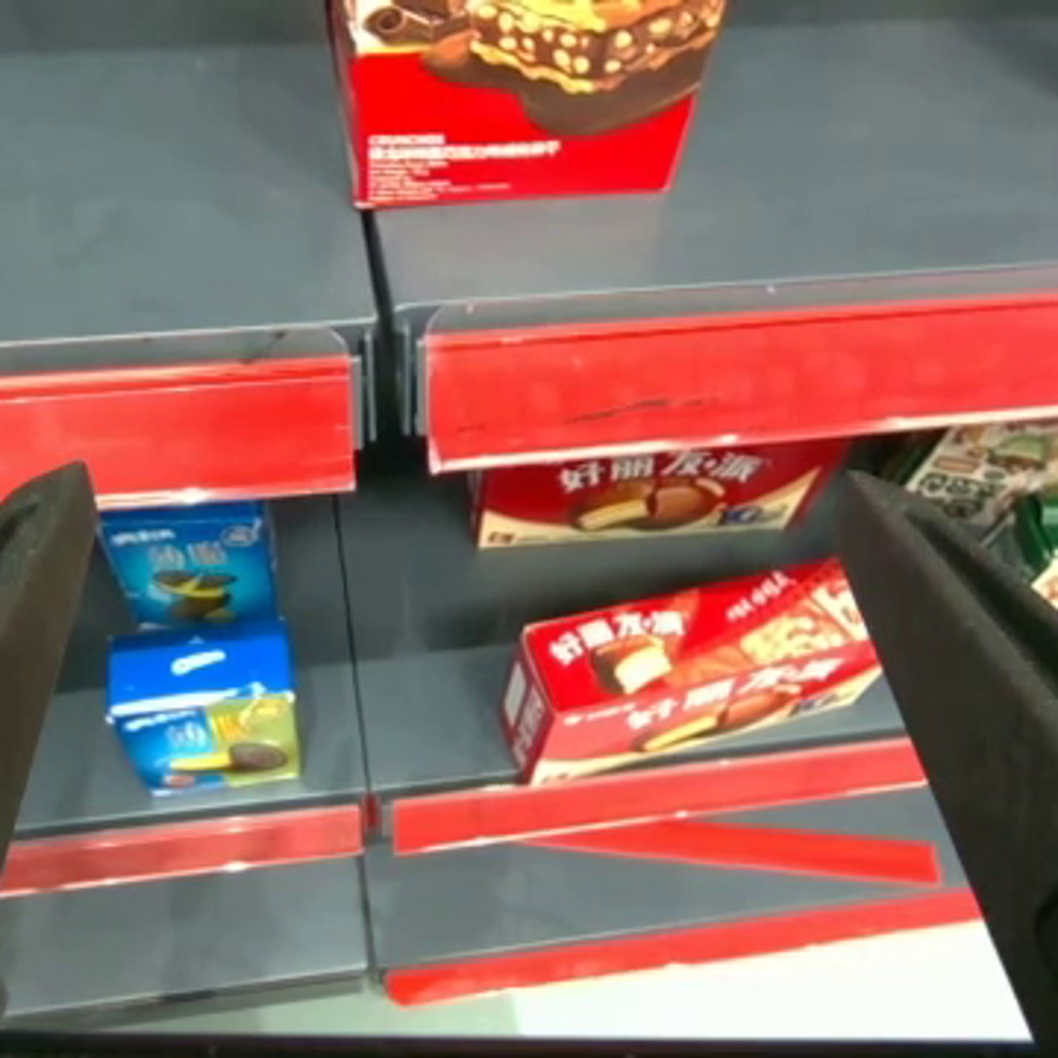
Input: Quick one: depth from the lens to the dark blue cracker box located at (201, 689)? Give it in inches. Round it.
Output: 21 in
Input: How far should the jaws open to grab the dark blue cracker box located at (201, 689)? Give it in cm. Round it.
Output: 10 cm
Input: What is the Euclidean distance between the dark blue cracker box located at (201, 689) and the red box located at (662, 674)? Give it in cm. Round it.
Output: 27 cm
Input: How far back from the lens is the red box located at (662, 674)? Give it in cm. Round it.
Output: 57 cm
